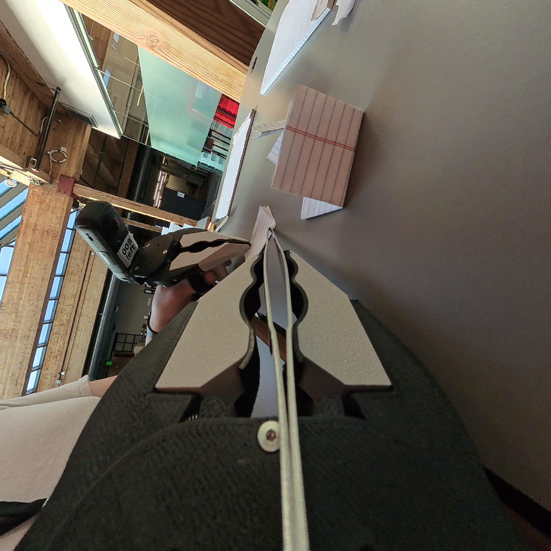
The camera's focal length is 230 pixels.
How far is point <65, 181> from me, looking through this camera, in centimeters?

422.6 centimeters

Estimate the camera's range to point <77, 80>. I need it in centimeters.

316.7 centimeters

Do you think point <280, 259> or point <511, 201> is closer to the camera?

point <511, 201>

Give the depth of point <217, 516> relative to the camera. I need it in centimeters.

4.0 centimeters

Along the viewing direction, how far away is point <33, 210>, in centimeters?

410.3 centimeters

